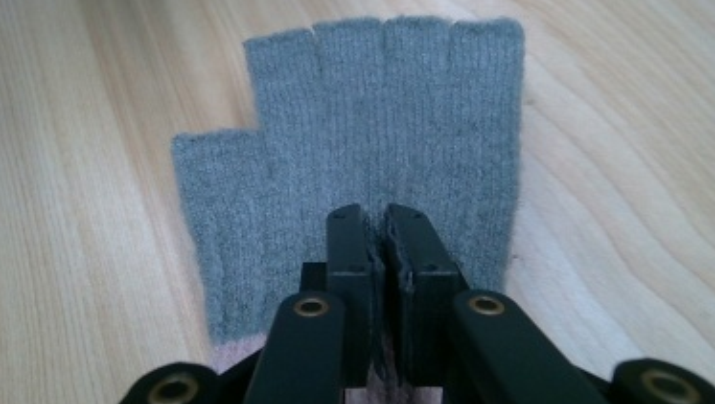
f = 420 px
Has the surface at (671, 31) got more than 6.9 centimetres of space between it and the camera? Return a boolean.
true
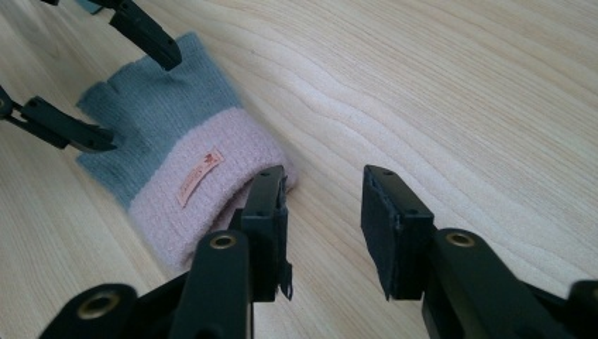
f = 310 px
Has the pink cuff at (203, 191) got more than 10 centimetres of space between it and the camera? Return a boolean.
true
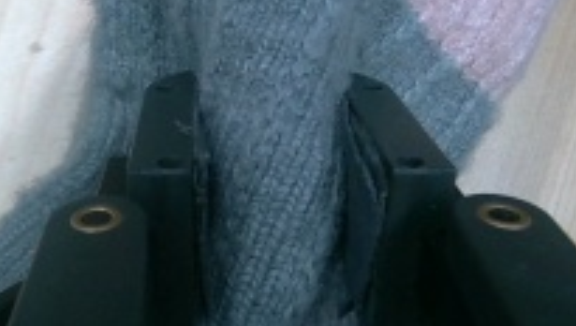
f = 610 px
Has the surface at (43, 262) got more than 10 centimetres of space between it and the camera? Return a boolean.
false
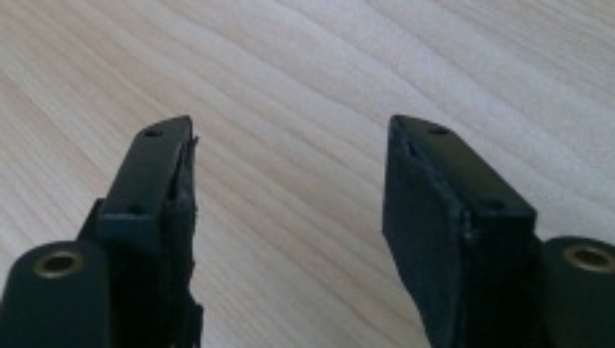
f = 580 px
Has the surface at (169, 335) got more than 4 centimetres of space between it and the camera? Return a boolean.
true
